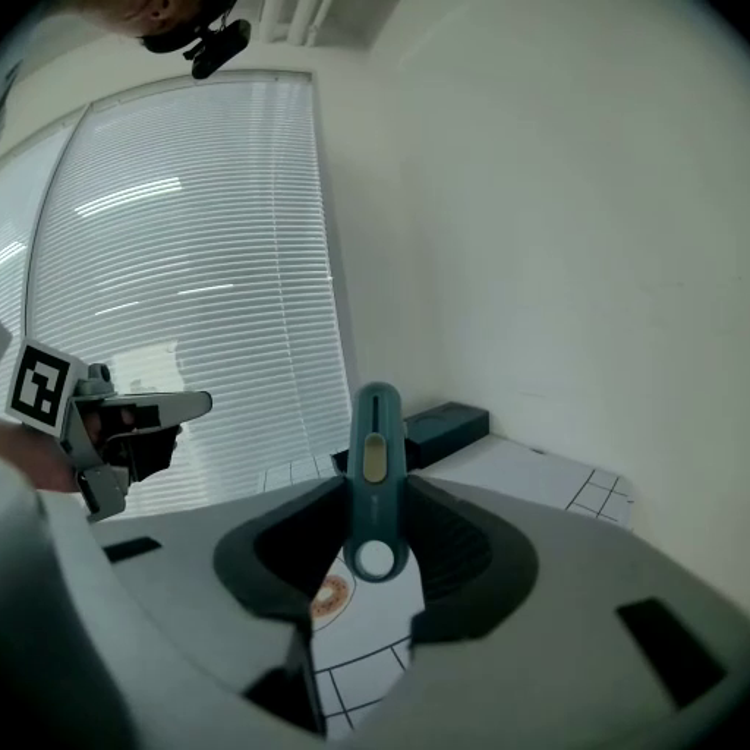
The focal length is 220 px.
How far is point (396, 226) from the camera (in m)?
0.66
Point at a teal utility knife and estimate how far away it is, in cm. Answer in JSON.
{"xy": [378, 470], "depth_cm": 10.2}
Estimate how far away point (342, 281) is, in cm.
60.7
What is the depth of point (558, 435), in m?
0.37
